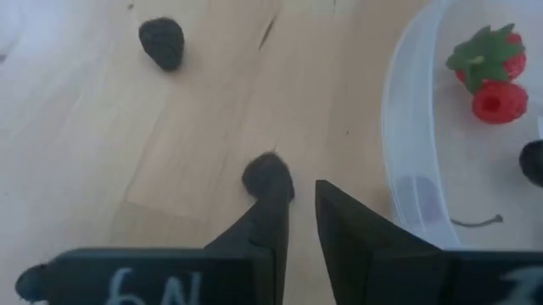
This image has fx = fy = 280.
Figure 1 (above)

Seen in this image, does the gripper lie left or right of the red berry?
left
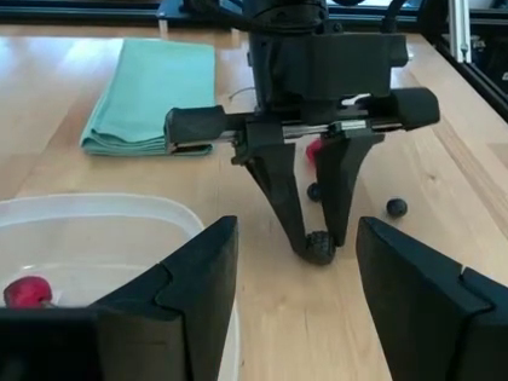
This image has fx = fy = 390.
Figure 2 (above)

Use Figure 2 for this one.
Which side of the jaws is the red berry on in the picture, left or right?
left
